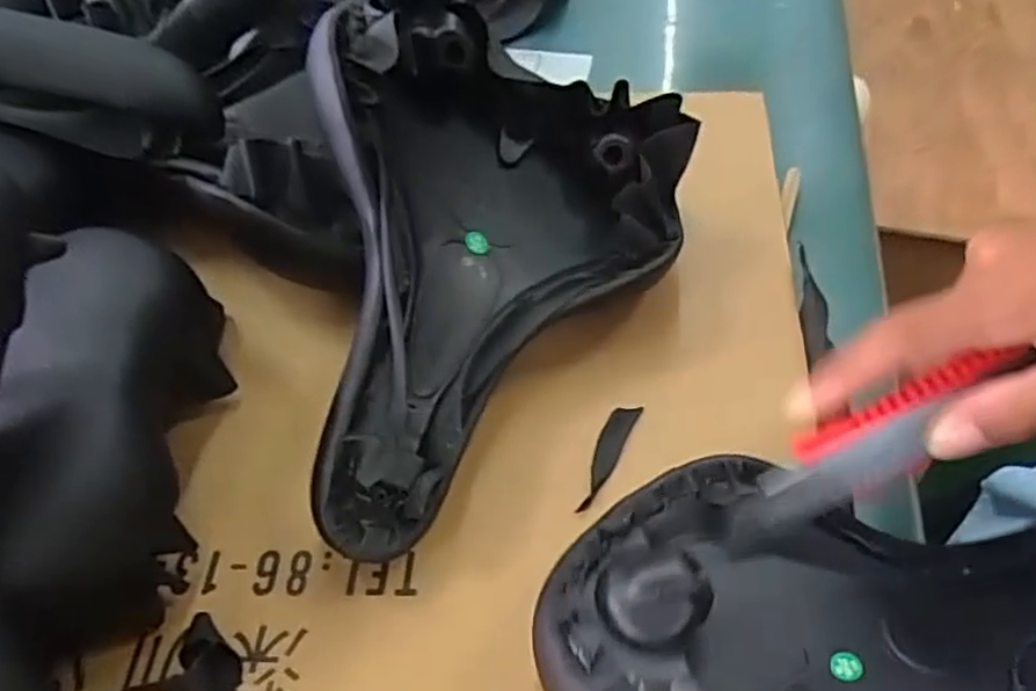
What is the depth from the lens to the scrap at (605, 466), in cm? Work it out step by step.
Edges: (628, 407), (579, 513)
Actual span across the view: about 5.1 cm
Span in pixels = sqrt((628 - 579)^2 + (513 - 407)^2) = 117 px
Focal length: about 770 px
Distance from the camera = focal length * actual span / span in pixels = 770 * 5.1 / 117 = 33.6 cm
